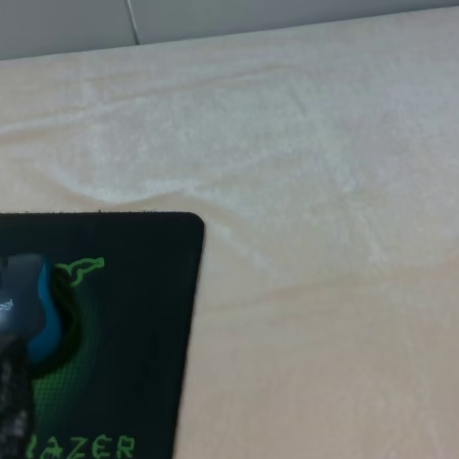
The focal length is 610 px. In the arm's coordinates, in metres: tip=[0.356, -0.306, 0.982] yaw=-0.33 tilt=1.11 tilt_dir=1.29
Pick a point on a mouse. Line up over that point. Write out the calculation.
Mouse: at (7, 296)
Spot straight below the gripper: below the image
Error right in the image ≈ -0.179 m
Error up in the image ≈ 0.173 m
Image right, in the arm's axes = (cos(yaw), sin(yaw)) = (cos(-0.33), sin(-0.33)) = (0.946, -0.324)
Image up, in the arm's axes = (-sin(yaw), cos(yaw)) = (0.324, 0.946)
Move = error right · image right + error up · image up = -0.179 · (0.946, -0.324) + 0.173 · (0.324, 0.946) = (-0.113, 0.222) m
Target = tip + move = (0.356, -0.306) + (-0.113, 0.222) = (0.243, -0.084) m
Distance to move = √((-0.113)² + 0.222²) = 0.249 m
Lined up to begin with (within 0.02 m)? 0.249 ≥ 0.02, so no
